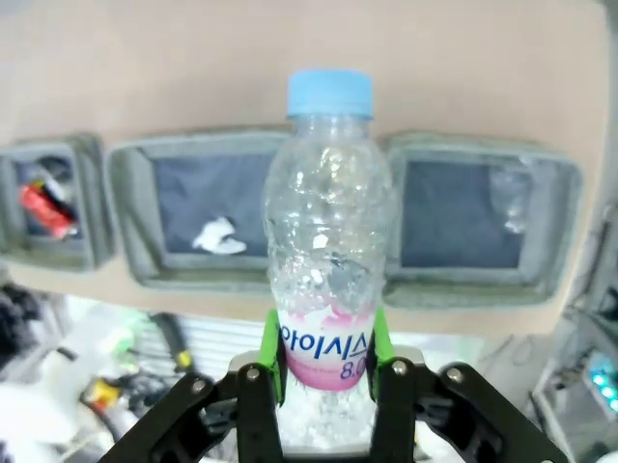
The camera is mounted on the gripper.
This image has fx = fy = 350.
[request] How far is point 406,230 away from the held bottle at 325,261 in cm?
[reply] about 41.4cm
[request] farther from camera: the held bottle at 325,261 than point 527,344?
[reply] nope
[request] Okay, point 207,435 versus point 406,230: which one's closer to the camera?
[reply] point 207,435
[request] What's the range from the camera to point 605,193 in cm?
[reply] about 128.5cm
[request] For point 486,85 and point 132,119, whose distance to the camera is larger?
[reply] point 132,119
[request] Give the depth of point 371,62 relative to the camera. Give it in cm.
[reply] about 42.3cm
